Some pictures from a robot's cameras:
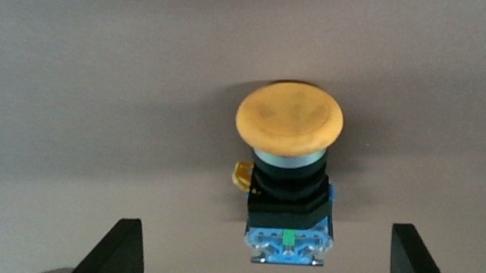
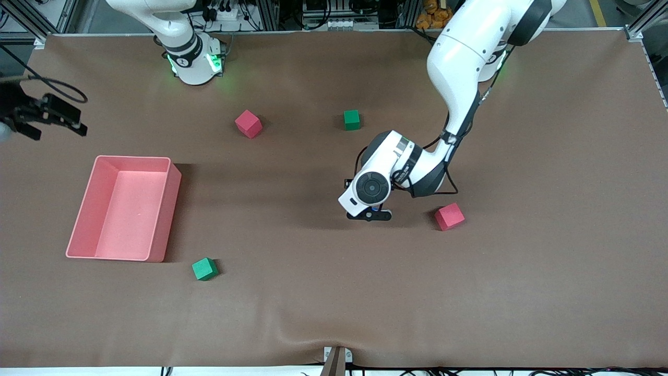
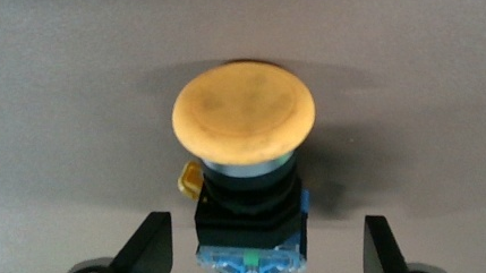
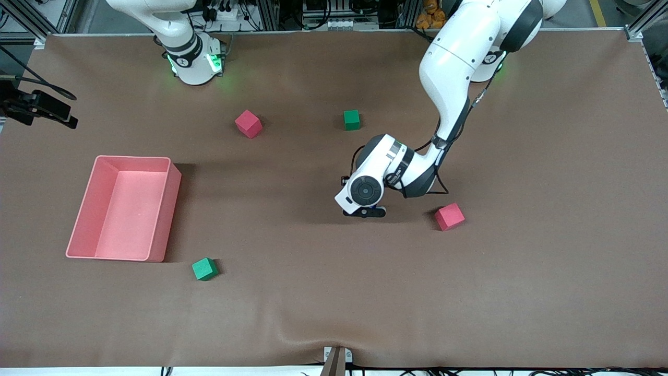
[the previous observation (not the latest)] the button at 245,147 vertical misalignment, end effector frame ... 5 centimeters up.
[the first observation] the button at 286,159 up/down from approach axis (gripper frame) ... 4 centimeters up.
